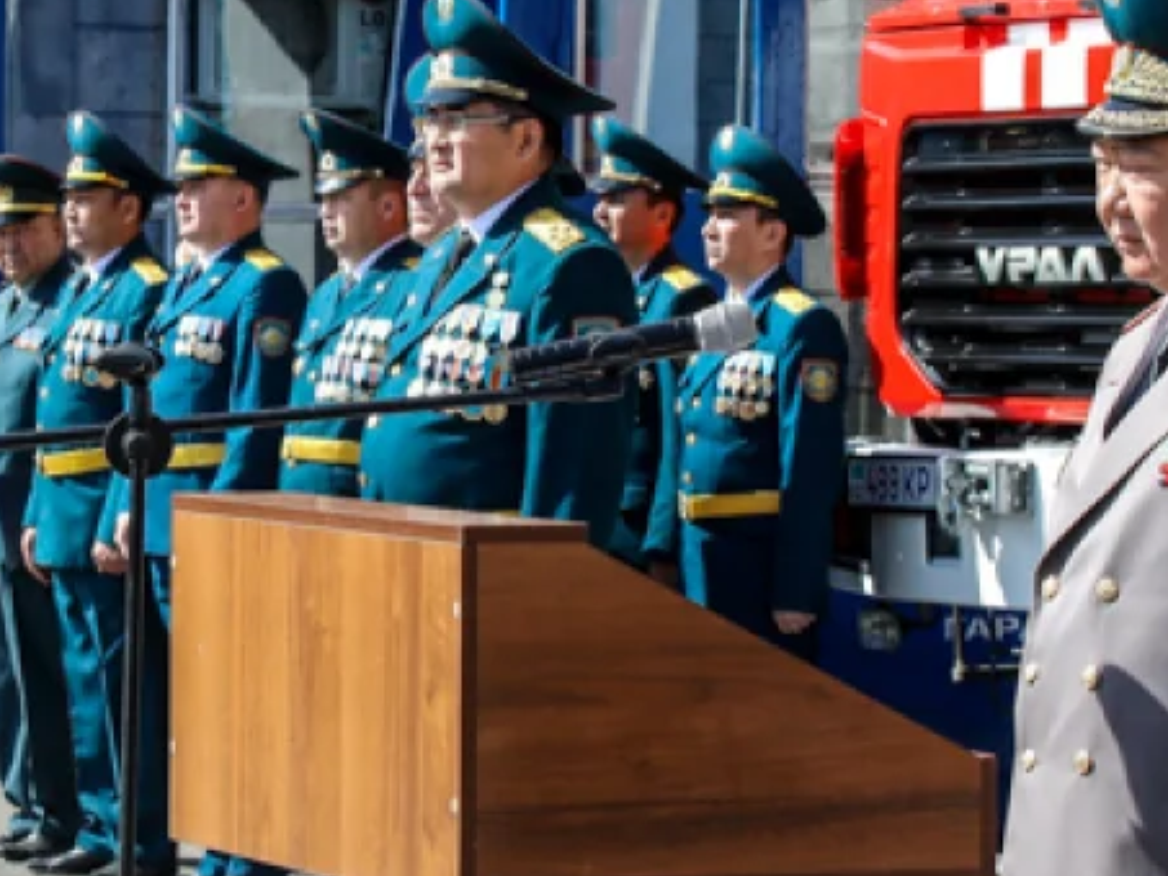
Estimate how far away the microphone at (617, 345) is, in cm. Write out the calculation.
Opposite edges: (508, 379), (753, 321)
Physical size parallel to the image plane ≈ 29.1 cm
Size in the image = √((753 - 508)² + (379 - 321)²) = 252 px
Focal length ≈ 4190 px
Distance = focal length × physical size / size in the image = 4190 × 29.1 / 252 = 483.8 cm
